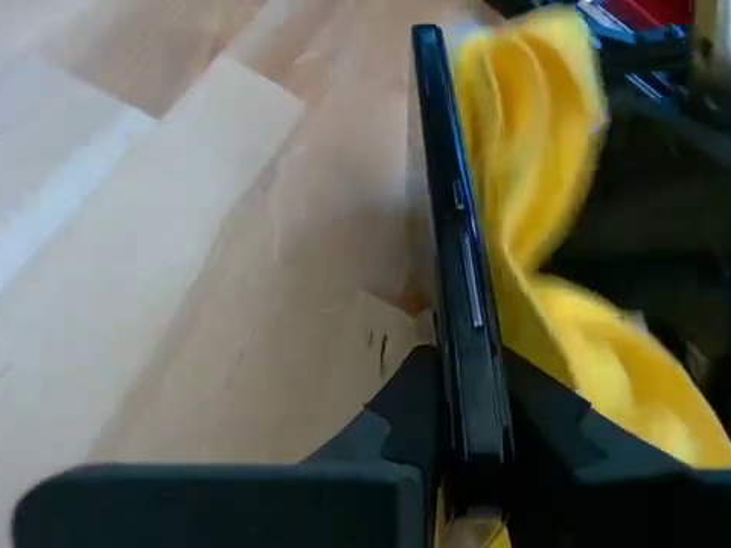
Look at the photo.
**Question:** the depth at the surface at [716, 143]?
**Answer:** About 14.4 cm.

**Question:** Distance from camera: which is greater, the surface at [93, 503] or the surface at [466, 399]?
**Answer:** The surface at [466, 399] sits farther back.

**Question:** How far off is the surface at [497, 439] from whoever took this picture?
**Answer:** 6.9 cm, roughly.

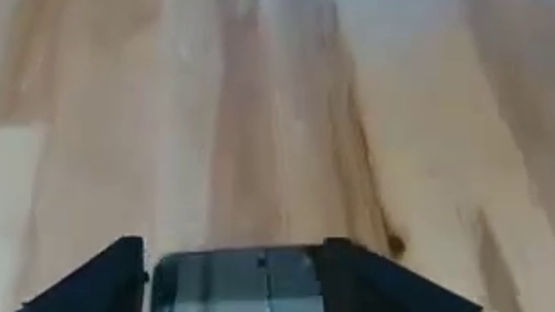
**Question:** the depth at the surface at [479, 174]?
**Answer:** About 23.9 cm.

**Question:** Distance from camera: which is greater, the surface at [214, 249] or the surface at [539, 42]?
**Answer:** The surface at [539, 42] sits farther back.

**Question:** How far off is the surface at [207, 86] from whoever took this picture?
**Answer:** 26.8 cm, roughly.

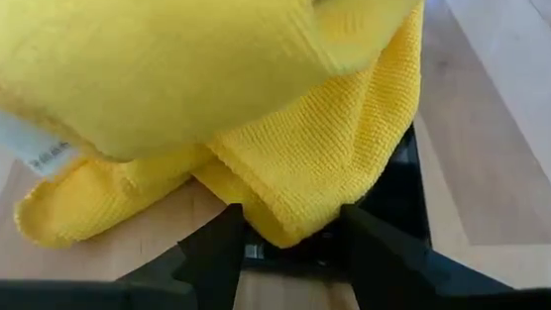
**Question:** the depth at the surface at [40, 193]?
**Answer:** About 11.5 cm.

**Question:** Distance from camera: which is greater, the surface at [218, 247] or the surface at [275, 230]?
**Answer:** The surface at [275, 230] sits farther back.

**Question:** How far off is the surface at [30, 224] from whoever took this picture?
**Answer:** 11.1 cm, roughly.

